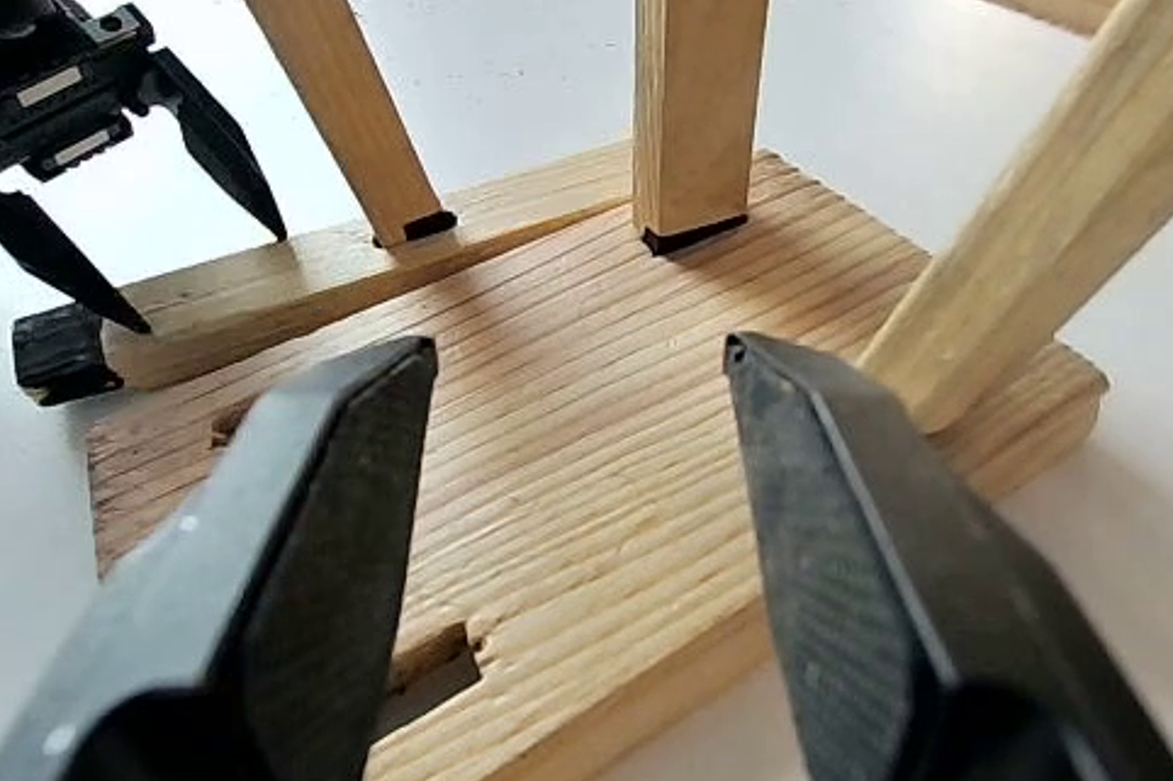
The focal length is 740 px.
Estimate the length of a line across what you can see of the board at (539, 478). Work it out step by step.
Physical size ~ 13.8 cm
Endpoints: (458, 276), (645, 739)
Apparent size = sqrt((645 - 458)**2 + (739 - 276)**2) = 499 px
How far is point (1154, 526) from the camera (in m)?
0.18
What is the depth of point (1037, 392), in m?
0.18
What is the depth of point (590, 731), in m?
0.14
